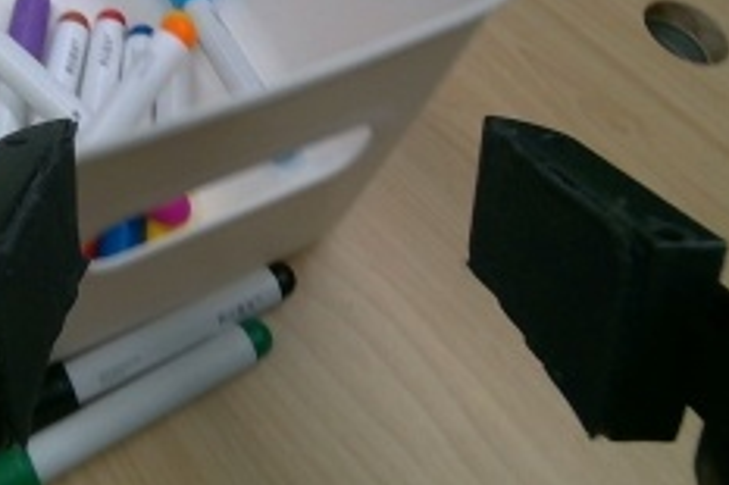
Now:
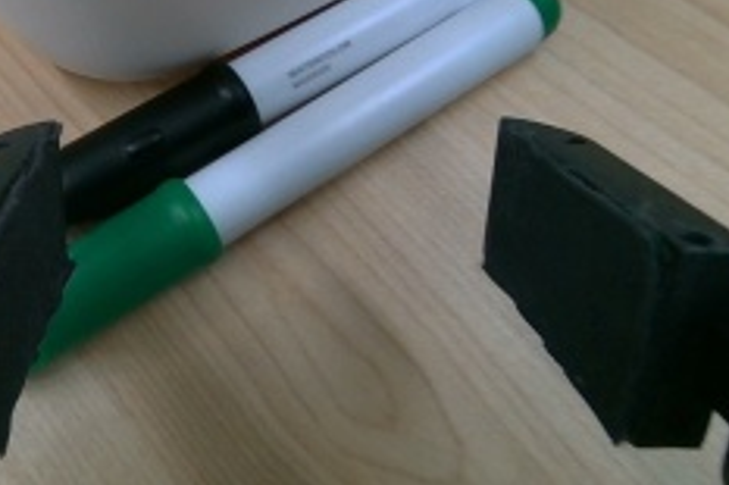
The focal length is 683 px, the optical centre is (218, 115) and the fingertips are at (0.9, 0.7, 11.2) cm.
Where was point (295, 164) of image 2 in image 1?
[96, 433]
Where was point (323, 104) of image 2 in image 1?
[117, 395]
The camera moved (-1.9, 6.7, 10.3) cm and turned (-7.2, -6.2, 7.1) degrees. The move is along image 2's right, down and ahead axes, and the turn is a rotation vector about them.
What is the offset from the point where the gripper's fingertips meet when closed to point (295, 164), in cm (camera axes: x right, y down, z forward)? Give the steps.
In image 1: (96, 433)
Lens distortion: small
Without the rotation = (96, 433) rotated by (7.2, 6.2, -7.1) degrees = (208, 339)
Shift in y = 339 - 164 = 175 px
Pixels from centre = 339 - 115 = 224 px
Depth = (focal length × move down - pixels from centre × move ahead) / shift = (683 × 6.7 - 224 × 10.3) / 175 = (4576.1 - 2307.2) / 175 = 2268.9 / 175 = 13.0 cm
Right of the camera = (x - centre x) × depth / focal length = (295 - 218) × 13.0 / 683 = 1.5 cm
Down from the camera = (y - centre y) × depth / focal length = (164 - 115) × 13.0 / 683 = 0.9 cm
Offset = (right, down, depth) - fingertips = (1.5, 0.9, 13.0) - (0.9, 0.7, 11.2) = (0.6, 0.2, 1.8) cm
Between the fingers? no
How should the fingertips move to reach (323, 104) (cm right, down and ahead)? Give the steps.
In image 1: (117, 395)
Lens distortion: small
Without the rotation = (117, 395) rotated by (7.2, 6.2, -7.1) degrees = (223, 303)
Shift in y = 303 - 104 = 199 px
Pixels from centre = 303 - 115 = 188 px
Depth = (focal length × move down - pixels from centre × move ahead) / shift = (683 × 6.7 - 188 × 10.3) / 199 = (4576.1 - 1936.4) / 199 = 2639.7 / 199 = 13.3 cm
Right of the camera = (x - centre x) × depth / focal length = (323 - 218) × 13.3 / 683 = 2.0 cm
Down from the camera = (y - centre y) × depth / focal length = (104 - 115) × 13.3 / 683 = -0.2 cm
Offset = (right, down, depth) - fingertips = (2.0, -0.2, 13.3) - (0.9, 0.7, 11.2) = (1.1, -0.9, 2.1) cm
Between the fingers? no
